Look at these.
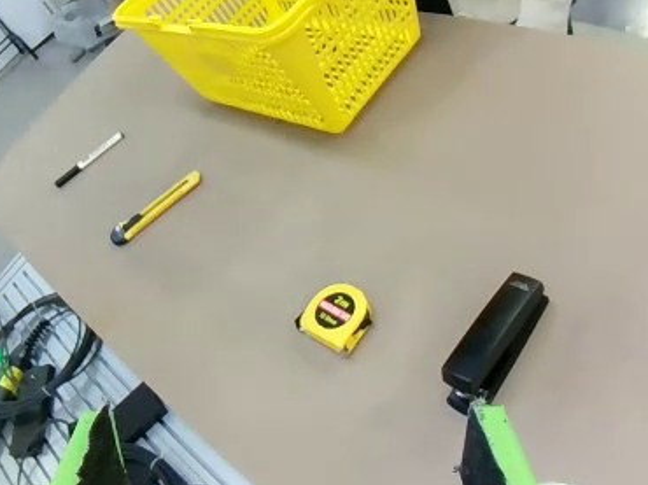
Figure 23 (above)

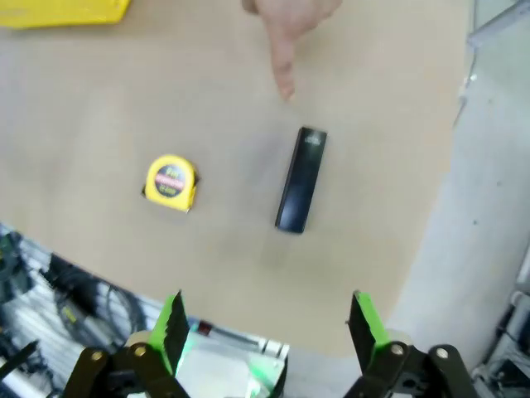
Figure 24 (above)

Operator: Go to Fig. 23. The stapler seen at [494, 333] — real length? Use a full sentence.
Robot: Judging from the image, the stapler seen at [494, 333] is about 0.120m long.
